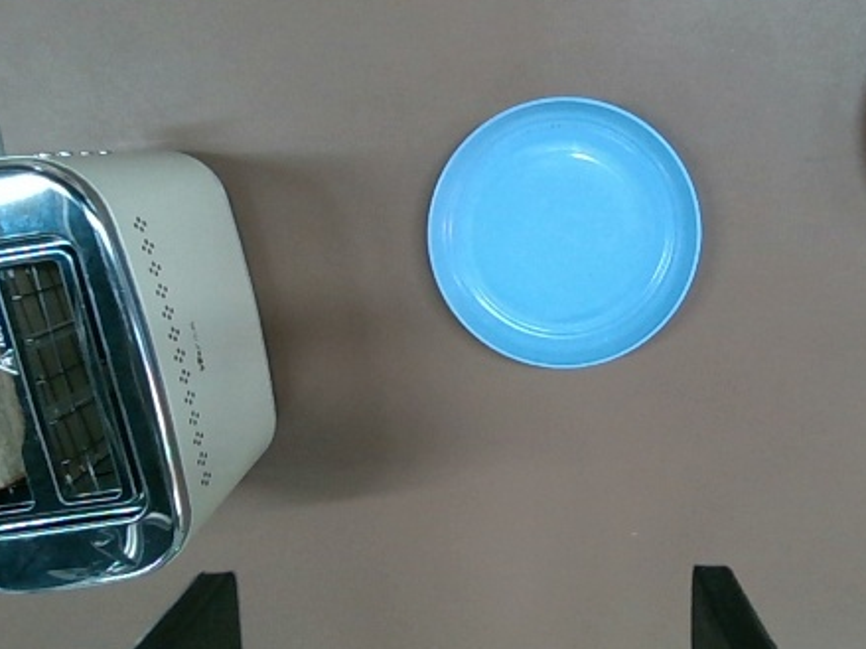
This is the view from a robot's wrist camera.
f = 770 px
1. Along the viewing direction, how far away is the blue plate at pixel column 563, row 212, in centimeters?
about 57.1 cm
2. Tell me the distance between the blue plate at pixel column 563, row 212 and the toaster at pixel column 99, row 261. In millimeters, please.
about 308 mm
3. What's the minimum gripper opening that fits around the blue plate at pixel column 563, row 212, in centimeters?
about 19.9 cm
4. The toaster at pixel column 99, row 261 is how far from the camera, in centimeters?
about 40.6 cm
